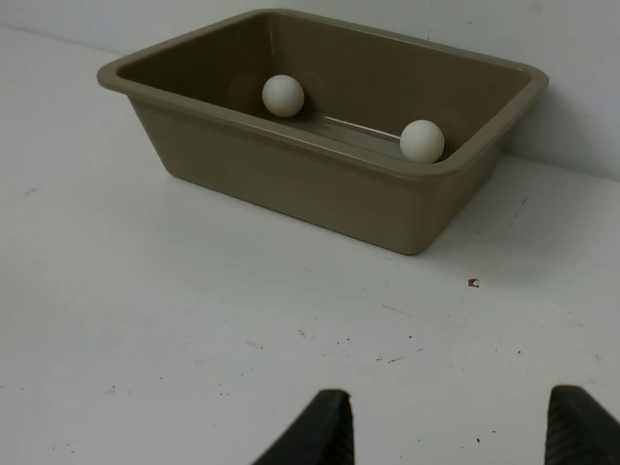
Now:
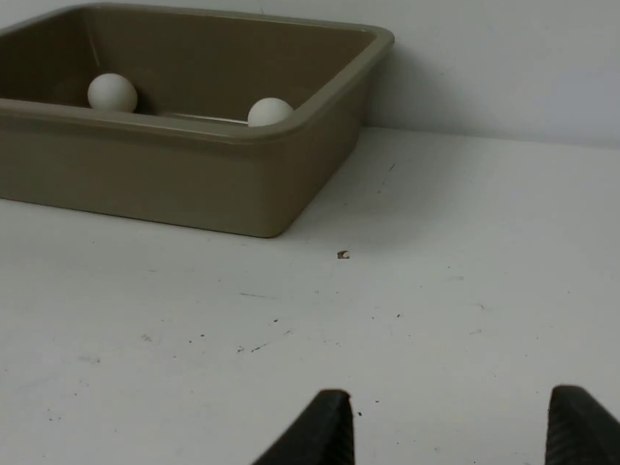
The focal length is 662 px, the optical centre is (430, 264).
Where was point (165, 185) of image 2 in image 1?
[330, 197]
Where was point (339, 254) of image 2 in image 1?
[470, 282]
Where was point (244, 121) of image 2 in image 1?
[395, 137]
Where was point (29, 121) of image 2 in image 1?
[227, 126]
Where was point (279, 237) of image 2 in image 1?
[418, 256]
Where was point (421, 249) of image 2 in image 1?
[545, 289]
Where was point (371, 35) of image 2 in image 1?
[527, 76]
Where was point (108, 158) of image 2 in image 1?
[286, 167]
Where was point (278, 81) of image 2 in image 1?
[434, 104]
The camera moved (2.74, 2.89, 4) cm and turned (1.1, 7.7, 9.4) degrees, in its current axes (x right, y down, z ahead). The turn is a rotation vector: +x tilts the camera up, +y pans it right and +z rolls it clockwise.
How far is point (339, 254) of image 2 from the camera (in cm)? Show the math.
In image 1: (470, 282)
Lens distortion: small
Corrected for the turn = (470, 282) rotated by (-1.1, -7.7, -9.4) degrees = (385, 295)
Shift in x = 385 - 339 = 46 px
Pixels from centre = 385 - 430 = -45 px
Depth = (focal length × move right - pixels from centre × move ahead) / shift = (662 × 2.74 - (-45) × 4) / 46 = (1813.88 - (-180)) / 46 = 1993.88 / 46 = 43.3 cm
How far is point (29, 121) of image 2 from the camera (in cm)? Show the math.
In image 1: (227, 126)
Lens distortion: small
Corrected for the turn = (227, 126) rotated by (-1.1, -7.7, -9.4) degrees = (106, 176)
Shift in x = 106 - 29 = 77 px
Pixels from centre = 106 - 430 = -324 px
Depth = (focal length × move right - pixels from centre × move ahead) / shift = (662 × 2.74 - (-324) × 4) / 77 = (1813.88 - (-1296)) / 77 = 3109.88 / 77 = 40.4 cm
